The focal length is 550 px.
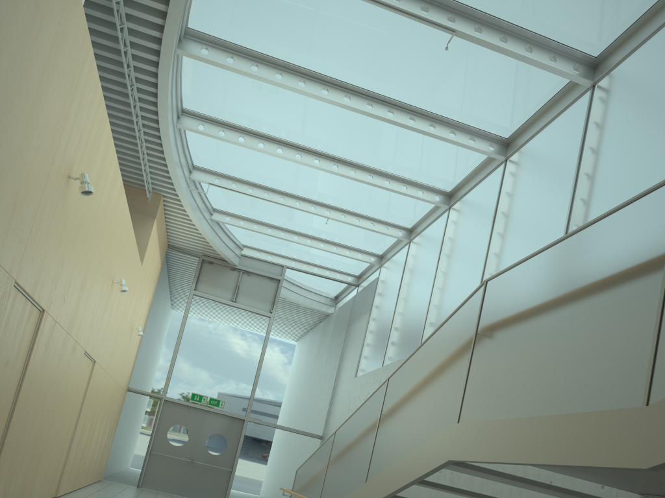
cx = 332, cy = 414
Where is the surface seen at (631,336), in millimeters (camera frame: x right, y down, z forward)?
(1249, -322, 2304)

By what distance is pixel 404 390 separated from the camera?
467cm

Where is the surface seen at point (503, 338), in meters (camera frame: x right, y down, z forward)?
(1.03, -0.46, 3.31)

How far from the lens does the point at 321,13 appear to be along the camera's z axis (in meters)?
5.94

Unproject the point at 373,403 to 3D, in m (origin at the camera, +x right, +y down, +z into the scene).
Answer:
(0.40, -0.11, 5.42)

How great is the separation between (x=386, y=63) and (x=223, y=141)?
298cm

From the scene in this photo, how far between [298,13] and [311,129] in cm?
213

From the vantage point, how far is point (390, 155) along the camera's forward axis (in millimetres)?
8459

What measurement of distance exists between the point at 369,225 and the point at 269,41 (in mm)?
4556

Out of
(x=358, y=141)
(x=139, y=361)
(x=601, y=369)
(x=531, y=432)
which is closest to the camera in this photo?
(x=601, y=369)

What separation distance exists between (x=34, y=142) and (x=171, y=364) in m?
9.19

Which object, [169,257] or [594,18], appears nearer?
[594,18]

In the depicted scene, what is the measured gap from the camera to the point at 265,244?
13.2 metres

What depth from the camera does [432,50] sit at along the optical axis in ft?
20.3

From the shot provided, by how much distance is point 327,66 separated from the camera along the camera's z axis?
265 inches

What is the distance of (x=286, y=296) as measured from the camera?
45.1 feet

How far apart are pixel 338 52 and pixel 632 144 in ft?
11.4

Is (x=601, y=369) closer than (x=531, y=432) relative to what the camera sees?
Yes

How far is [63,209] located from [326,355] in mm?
9324

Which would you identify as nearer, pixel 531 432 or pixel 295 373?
pixel 531 432

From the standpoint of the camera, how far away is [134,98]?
288 inches

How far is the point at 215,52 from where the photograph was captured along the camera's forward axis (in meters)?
6.67

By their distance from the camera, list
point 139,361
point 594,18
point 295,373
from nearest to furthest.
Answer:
point 594,18 < point 139,361 < point 295,373
